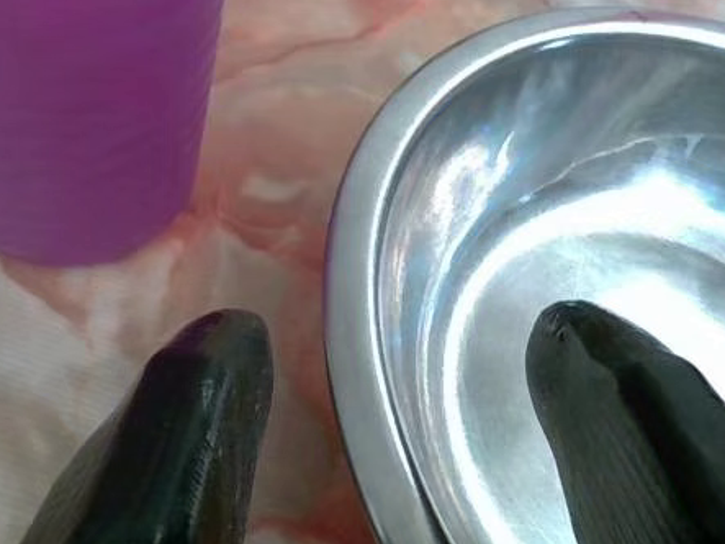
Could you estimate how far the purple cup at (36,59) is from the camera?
8.8 cm

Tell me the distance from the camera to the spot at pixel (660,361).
7.7 cm

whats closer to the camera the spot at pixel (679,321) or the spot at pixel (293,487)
The spot at pixel (293,487)

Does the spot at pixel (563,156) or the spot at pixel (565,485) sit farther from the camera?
The spot at pixel (563,156)

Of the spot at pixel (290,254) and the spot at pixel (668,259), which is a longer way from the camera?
The spot at pixel (668,259)

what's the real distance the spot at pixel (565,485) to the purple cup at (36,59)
9.3 cm

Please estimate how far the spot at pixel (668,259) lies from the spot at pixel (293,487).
11.7 cm

